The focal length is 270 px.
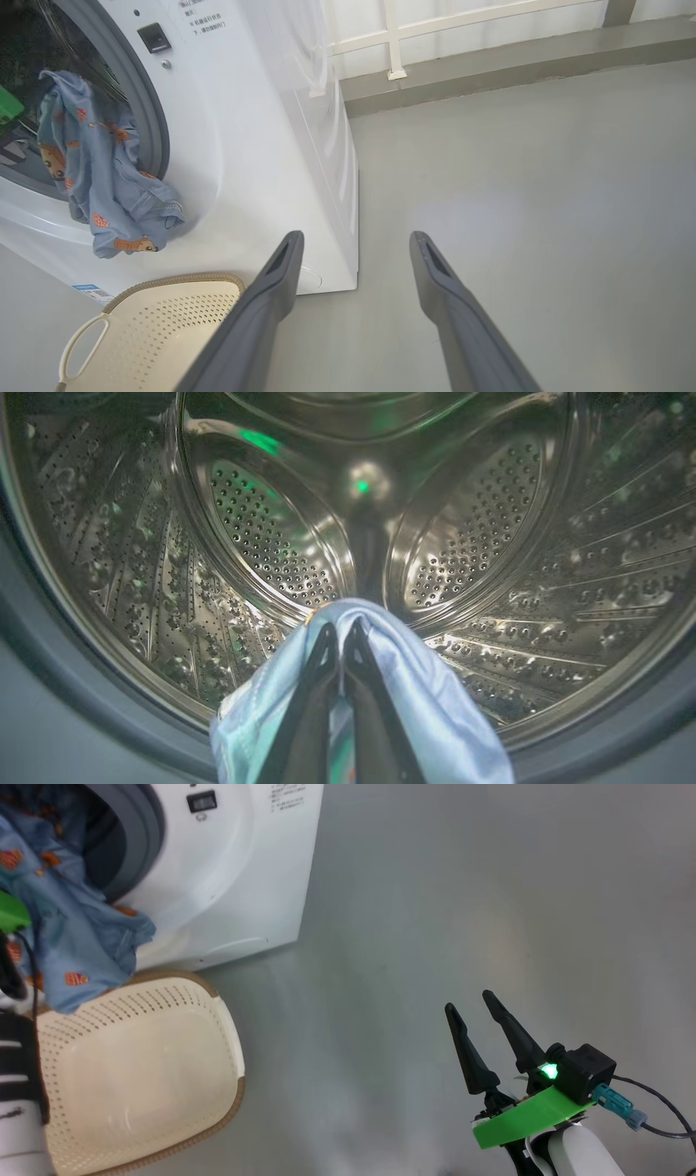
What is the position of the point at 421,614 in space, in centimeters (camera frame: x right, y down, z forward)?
(11.3, 5.1, 40.2)

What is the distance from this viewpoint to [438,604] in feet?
1.29

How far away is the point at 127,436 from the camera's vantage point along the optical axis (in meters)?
0.22

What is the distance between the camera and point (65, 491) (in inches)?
6.78

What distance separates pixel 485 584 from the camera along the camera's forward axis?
14.27 inches

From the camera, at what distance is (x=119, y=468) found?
0.22m

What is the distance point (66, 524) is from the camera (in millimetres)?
172

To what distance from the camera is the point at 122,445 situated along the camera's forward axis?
21.8cm

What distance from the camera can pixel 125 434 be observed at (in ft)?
0.71

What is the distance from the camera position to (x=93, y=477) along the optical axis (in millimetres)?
196

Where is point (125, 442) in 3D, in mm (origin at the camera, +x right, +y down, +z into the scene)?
(-191, -118, 220)

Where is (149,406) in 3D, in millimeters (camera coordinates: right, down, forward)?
(-173, -152, 223)
